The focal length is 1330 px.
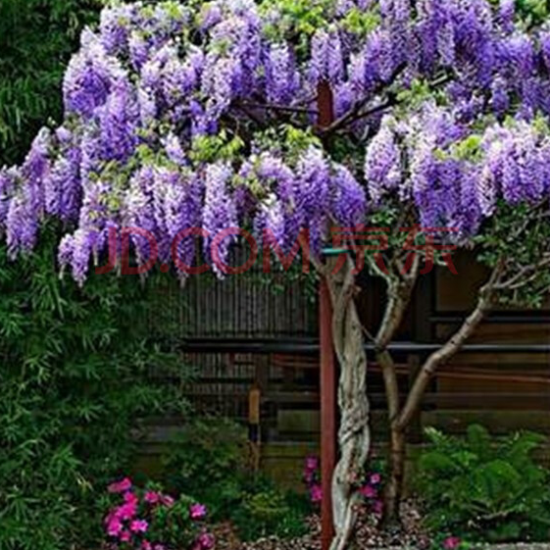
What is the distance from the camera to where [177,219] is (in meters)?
4.12

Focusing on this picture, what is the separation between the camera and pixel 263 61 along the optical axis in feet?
14.6

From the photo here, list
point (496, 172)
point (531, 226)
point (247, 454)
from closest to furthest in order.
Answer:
point (496, 172) < point (531, 226) < point (247, 454)

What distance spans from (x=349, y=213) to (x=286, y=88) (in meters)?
0.53

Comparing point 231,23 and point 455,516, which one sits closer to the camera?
point 231,23

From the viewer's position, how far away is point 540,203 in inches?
170

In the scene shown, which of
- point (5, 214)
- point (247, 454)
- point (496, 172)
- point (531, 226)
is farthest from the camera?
point (247, 454)

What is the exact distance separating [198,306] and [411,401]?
289 centimetres

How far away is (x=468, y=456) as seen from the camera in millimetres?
6196

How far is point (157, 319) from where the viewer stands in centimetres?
657

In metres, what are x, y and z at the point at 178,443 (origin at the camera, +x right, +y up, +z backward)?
(-0.49, -0.86, -6.80)

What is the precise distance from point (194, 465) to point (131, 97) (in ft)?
8.76

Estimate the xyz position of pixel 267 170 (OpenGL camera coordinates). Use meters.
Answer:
(-0.02, 0.32, -4.08)

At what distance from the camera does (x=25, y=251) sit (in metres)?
4.94

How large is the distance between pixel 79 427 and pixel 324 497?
6.28ft

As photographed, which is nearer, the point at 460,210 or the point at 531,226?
the point at 460,210

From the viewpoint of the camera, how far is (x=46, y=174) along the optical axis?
4.62m

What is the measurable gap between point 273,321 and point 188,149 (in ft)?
16.4

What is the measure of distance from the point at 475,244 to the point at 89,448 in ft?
6.76

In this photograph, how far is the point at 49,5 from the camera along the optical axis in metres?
5.73

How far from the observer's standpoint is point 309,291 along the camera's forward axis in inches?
286

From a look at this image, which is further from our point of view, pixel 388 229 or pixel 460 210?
pixel 388 229

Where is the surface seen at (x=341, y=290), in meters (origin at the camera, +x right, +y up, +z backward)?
(0.23, -0.05, -4.65)
